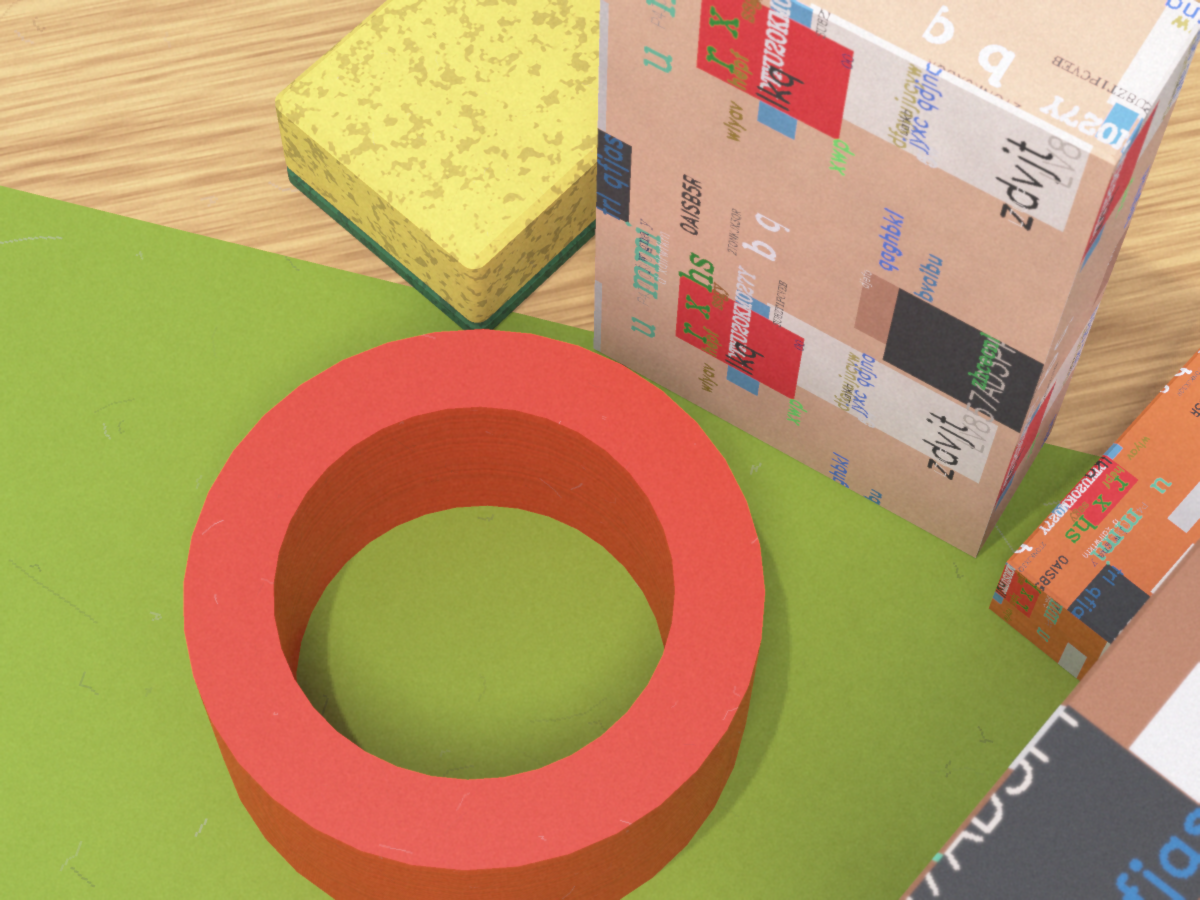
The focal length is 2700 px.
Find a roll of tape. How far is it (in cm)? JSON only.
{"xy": [442, 455], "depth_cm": 54.6}
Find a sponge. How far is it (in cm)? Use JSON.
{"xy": [456, 144], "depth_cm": 56.9}
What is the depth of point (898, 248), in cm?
47.9
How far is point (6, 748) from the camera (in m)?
0.55
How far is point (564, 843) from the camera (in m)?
0.49
